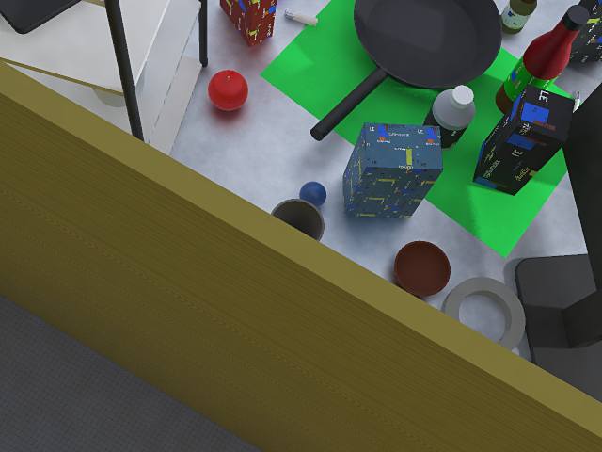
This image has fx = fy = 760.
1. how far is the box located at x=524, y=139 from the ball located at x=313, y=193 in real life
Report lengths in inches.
11.6 inches.
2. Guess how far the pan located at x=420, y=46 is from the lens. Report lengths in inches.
48.3 inches.
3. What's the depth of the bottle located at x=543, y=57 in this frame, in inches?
42.0 inches.
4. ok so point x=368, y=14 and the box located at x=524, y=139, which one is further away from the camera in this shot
Point x=368, y=14.
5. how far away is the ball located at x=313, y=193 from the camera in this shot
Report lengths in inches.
42.5 inches.
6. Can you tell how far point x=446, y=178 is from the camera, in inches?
45.5 inches.
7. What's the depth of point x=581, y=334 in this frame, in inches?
40.8 inches.
